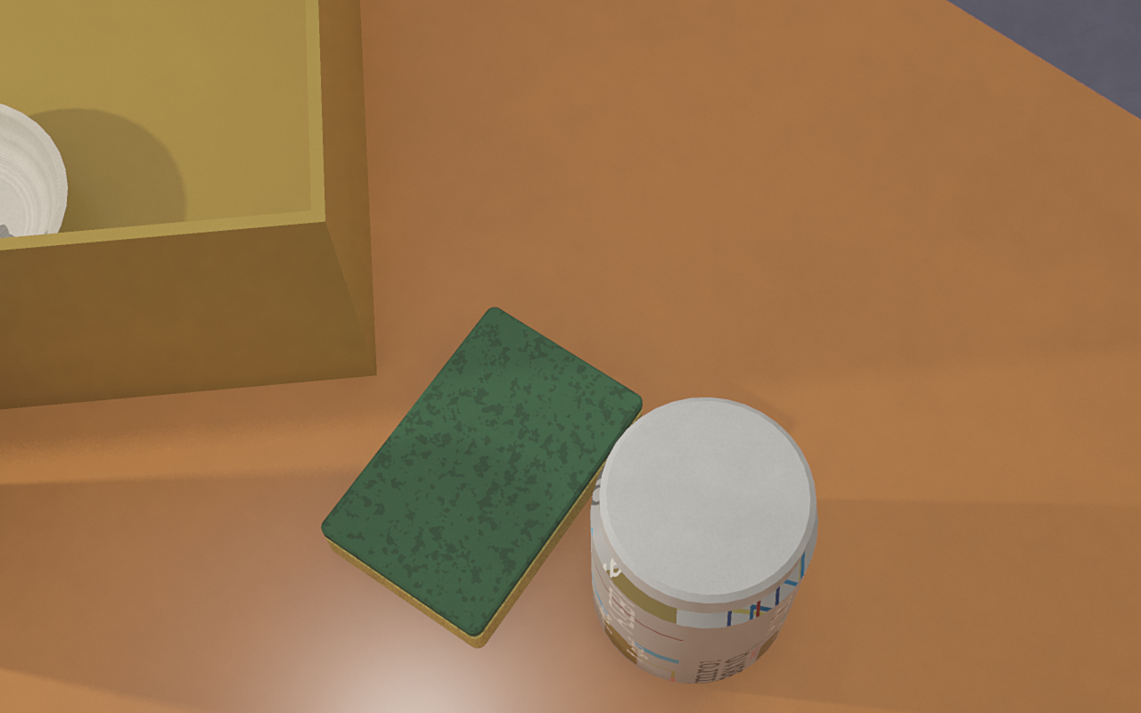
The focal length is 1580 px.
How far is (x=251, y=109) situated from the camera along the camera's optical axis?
0.634m

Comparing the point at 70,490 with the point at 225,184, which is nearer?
the point at 70,490

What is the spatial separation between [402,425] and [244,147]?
0.482 ft

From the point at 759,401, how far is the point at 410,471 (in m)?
0.132

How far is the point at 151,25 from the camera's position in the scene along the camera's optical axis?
0.651 m

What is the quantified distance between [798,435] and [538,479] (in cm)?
10.0

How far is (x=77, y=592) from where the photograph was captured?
1.830 feet

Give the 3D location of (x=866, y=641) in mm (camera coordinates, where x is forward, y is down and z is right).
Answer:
(546, 99, 102)

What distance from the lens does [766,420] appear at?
469 mm

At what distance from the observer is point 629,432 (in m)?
0.468

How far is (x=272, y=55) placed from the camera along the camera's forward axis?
2.112ft

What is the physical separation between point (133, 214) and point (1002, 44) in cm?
35.5

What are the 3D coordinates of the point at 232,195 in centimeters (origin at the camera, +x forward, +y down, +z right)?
(61.8, -6.3, -13.2)

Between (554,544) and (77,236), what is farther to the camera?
(554,544)

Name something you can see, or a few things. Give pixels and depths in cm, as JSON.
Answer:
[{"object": "jar", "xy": [700, 538], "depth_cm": 45.4}]

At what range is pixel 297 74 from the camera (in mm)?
640

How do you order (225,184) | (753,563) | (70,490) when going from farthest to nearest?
(225,184), (70,490), (753,563)

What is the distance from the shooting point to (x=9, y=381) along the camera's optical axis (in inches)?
22.23
